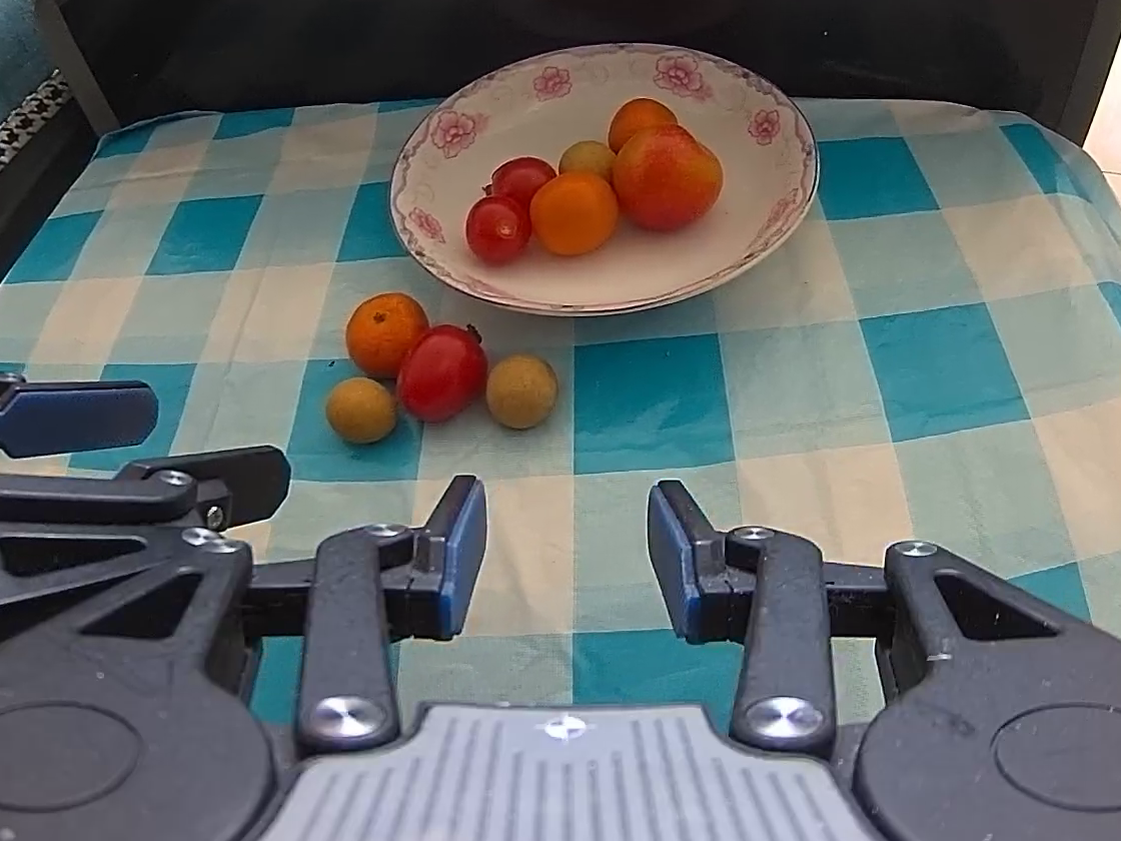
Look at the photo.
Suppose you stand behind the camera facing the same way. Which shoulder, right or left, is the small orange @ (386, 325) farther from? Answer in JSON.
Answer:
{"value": "right"}
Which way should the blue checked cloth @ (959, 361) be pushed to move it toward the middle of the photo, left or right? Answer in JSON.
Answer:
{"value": "left"}
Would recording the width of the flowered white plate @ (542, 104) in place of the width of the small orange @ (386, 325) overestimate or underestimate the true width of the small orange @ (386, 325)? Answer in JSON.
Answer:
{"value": "overestimate"}
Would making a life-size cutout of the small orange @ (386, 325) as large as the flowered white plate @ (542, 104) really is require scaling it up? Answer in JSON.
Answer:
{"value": "yes"}
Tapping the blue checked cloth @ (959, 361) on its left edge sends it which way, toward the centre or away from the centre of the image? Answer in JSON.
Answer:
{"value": "away from the centre"}
